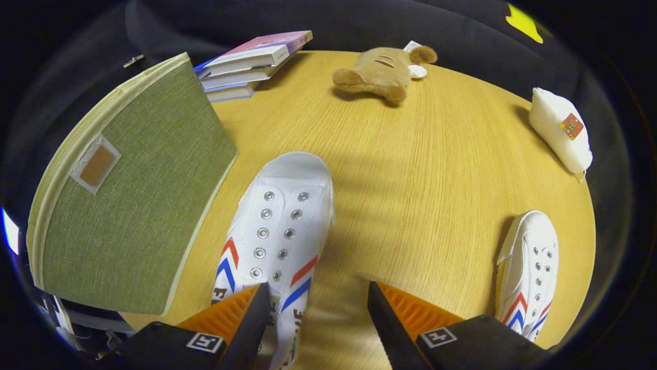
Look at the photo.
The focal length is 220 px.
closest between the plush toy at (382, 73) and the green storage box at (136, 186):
The green storage box
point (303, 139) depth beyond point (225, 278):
14.5 centimetres
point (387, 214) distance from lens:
20.5 centimetres
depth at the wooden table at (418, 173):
23.3 centimetres
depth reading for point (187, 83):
15.6 centimetres
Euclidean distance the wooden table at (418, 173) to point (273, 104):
26.9 centimetres
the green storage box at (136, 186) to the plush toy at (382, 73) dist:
35.5 centimetres
